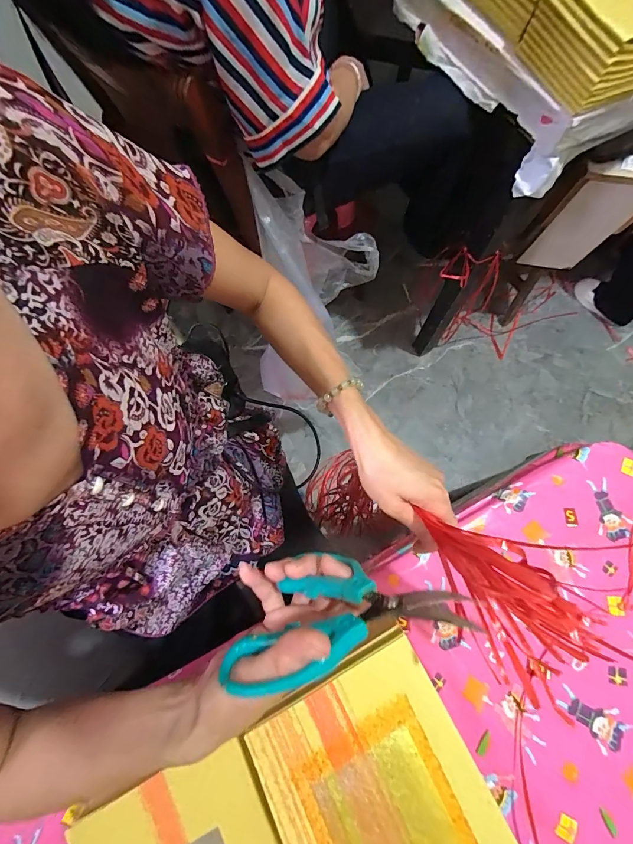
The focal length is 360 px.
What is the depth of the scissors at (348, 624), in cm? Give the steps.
Edge pixels: (218, 678), (466, 598)
Actual size across the line of sight ≈ 16.9 cm
Apparent size = √((466 - 218)² + (678 - 598)²) = 261 px
Distance = focal length · actual size / apparent size = 360 · 16.9 / 261 = 23.3 cm
